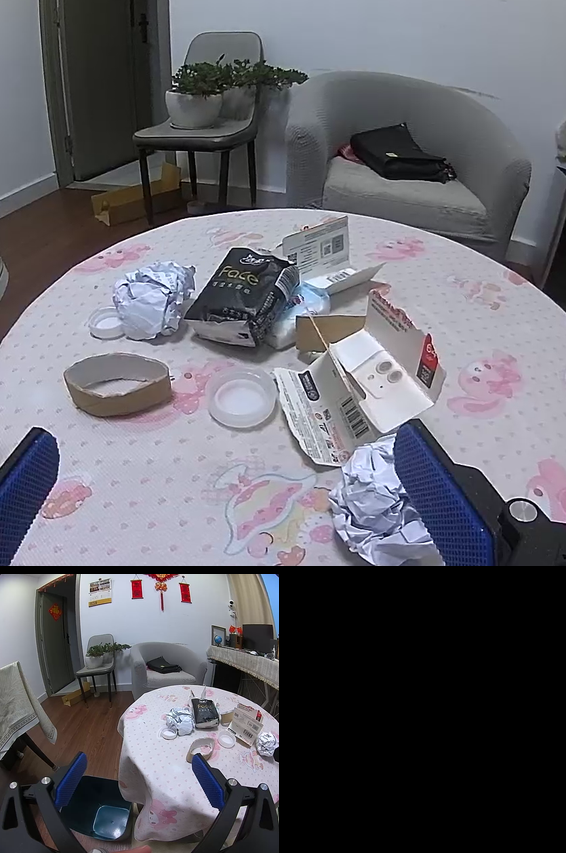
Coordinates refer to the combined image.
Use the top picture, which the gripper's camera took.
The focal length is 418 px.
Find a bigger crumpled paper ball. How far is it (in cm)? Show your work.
Pixel: (153, 297)
Edges: (115, 308), (194, 293)
Size in the image = sqrt((194 - 115)^2 + (308 - 293)^2) = 80 px
Physical size ≈ 5.6 cm
Depth = focal length * physical size / size in the image = 418 * 5.6 / 80 = 29.3 cm
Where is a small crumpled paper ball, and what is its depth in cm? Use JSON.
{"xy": [376, 514], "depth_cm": 14.0}
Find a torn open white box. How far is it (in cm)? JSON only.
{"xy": [369, 385], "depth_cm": 21.1}
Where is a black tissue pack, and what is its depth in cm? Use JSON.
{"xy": [244, 293], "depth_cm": 26.8}
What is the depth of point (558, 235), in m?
1.124
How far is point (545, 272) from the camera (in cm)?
122.0
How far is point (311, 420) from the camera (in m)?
0.218
